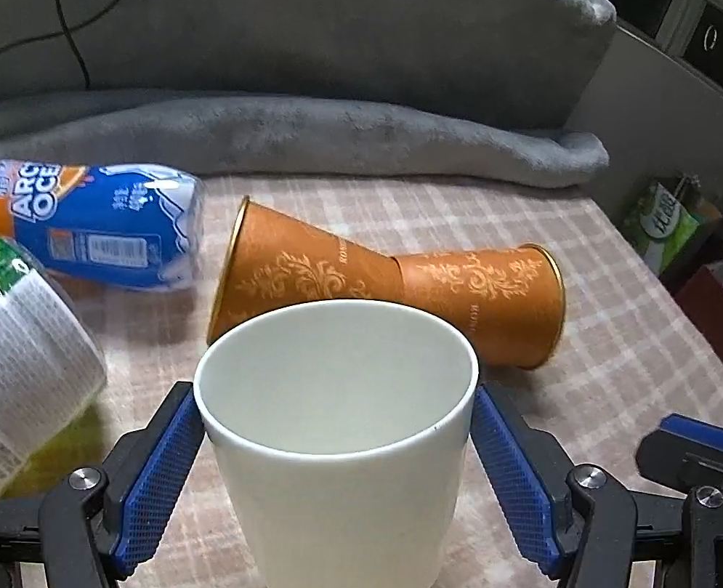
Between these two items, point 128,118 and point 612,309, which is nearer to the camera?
point 128,118

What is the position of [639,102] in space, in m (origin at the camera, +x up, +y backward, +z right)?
(0.243, -0.463, 0.367)

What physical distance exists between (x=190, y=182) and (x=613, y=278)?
0.344 m

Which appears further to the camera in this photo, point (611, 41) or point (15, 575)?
point (611, 41)

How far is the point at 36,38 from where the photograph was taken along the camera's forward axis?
0.660ft

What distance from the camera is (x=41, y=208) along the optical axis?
168 millimetres

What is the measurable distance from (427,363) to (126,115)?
9.78 inches

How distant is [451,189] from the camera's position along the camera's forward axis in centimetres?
36.7

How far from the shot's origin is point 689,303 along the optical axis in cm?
60.1

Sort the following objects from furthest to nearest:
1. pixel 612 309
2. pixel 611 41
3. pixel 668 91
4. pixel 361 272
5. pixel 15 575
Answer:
pixel 668 91 > pixel 611 41 > pixel 612 309 > pixel 361 272 > pixel 15 575

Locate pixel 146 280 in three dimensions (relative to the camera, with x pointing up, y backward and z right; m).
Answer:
(0.005, -0.194, -0.101)

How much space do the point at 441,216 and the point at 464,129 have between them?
8.0 cm

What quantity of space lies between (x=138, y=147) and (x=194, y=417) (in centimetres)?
22.1

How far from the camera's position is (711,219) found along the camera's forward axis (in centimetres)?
58.9

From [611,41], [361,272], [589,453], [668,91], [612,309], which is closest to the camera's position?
[361,272]

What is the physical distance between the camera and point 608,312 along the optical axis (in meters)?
0.318

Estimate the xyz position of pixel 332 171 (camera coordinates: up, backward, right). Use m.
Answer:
(0.093, -0.331, -0.022)

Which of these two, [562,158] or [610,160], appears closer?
[562,158]

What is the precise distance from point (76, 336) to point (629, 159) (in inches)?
26.60

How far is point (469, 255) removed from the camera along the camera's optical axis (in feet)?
0.726

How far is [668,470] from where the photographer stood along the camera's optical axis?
0.119m

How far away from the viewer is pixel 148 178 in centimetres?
18.6

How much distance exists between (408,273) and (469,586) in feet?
0.486
